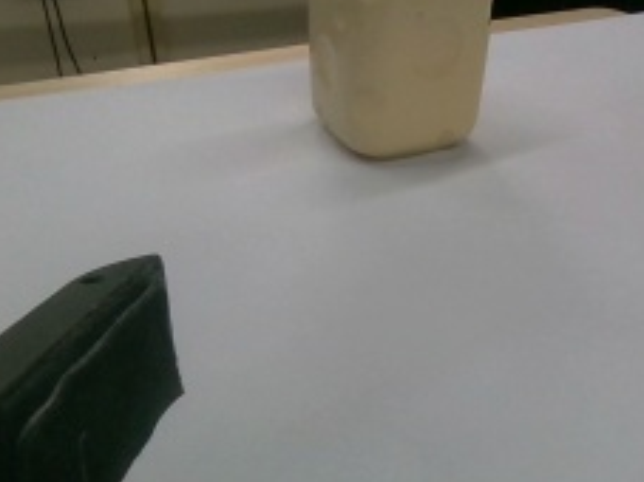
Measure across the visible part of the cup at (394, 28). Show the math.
Actual size ≈ 9.4 cm
Endpoints: (310, 28), (489, 28)
Size in pixels = 489 − 310 = 179 px
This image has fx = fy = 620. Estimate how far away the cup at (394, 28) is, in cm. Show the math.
Distance = focal length × actual size / size in pixels = 620 × 9.4 / 179 = 32.6 cm
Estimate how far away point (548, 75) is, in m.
0.47
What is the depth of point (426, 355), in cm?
21.7
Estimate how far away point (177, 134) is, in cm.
35.5
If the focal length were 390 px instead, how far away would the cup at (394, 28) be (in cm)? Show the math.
Distance = focal length × actual size / size in pixels = 390 × 9.4 / 179 = 20.5 cm
